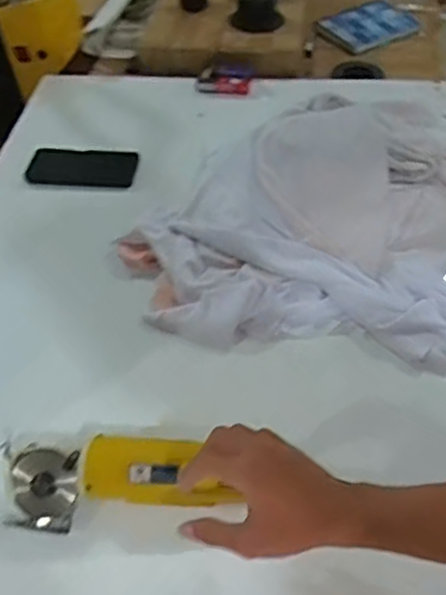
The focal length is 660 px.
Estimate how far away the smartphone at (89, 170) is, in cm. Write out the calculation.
Edges: (27, 166), (136, 171)
Real size across the view ≈ 17.0 cm
Size in the image = √((136 − 27)² + (171 − 166)²) = 109 px
Depth = focal length × real size / size in the image = 660 × 17.0 / 109 = 102.9 cm
